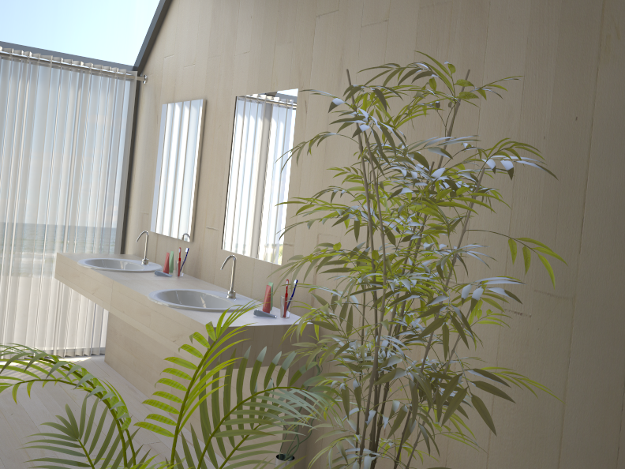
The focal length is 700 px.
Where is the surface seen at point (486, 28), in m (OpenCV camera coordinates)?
(0.60, -0.71, 2.37)

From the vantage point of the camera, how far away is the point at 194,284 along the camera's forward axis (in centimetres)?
393

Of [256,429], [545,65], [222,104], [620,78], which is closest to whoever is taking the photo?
[256,429]

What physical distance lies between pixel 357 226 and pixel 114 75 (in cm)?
360

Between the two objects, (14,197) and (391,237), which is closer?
(391,237)

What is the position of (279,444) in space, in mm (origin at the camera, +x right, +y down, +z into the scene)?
(-141, 911, 3096)

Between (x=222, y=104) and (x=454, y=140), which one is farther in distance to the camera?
(x=222, y=104)

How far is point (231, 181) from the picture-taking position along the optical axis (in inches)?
153

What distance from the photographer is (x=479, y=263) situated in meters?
2.36

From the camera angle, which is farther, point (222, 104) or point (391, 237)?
point (222, 104)

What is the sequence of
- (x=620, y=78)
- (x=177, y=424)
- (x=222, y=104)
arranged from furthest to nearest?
(x=222, y=104)
(x=620, y=78)
(x=177, y=424)

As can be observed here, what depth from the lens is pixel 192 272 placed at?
4.25 metres

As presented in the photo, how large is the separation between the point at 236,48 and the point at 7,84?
5.59 ft

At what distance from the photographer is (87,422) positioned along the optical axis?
12.7 feet

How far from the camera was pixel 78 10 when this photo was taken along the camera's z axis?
14179 mm

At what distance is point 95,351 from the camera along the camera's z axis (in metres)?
5.14

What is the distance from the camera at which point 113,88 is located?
4.97 metres

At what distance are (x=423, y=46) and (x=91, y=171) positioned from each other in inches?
120

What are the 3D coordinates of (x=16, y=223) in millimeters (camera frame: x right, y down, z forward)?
(-1999, -75, 4770)

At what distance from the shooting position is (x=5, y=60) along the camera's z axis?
4.59m

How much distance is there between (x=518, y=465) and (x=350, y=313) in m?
0.73

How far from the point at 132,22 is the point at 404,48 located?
13.0 metres

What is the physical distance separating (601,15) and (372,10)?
1125 millimetres
